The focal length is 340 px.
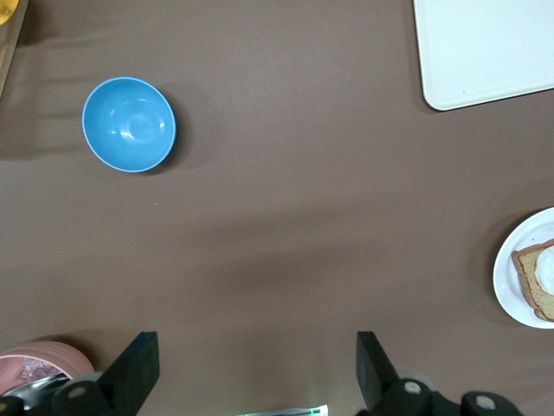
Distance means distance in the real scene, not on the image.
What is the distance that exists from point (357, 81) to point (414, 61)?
9.3 cm

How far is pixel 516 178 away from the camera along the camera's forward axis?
1.838 feet

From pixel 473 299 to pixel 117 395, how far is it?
0.646m

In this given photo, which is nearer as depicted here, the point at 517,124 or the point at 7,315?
the point at 517,124

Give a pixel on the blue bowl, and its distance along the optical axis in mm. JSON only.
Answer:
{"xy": [129, 125], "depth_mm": 525}

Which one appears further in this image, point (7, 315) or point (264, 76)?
point (7, 315)

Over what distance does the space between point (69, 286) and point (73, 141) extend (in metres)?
0.254

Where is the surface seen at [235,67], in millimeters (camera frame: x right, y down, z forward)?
(-68, -225, 520)

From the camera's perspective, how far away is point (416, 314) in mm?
609

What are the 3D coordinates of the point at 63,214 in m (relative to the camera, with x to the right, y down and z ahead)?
(-0.367, 0.005, 0.564)

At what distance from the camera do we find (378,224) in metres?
0.574

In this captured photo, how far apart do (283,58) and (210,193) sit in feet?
0.799

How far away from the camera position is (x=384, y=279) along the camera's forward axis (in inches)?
23.40

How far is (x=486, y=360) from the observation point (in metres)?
0.631

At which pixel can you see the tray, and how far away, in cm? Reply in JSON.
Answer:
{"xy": [485, 52], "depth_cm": 51.8}

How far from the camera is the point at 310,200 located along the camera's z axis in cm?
56.4

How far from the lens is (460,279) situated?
1.958 ft

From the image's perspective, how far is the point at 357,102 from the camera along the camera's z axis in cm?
53.2
